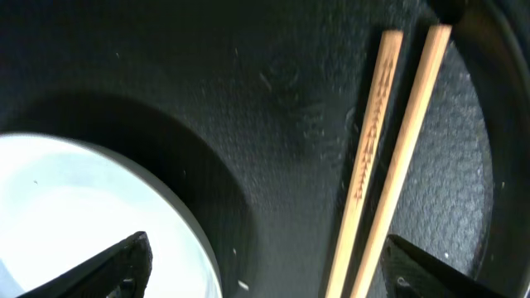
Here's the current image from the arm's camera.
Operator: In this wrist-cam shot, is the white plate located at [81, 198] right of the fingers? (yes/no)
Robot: No
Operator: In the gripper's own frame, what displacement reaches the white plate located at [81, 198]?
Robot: 4.3 in to the left / 0.9 in down / 2.4 in forward
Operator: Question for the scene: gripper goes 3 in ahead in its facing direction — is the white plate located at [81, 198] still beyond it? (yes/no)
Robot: No
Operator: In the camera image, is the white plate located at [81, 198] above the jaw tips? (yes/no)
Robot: Yes
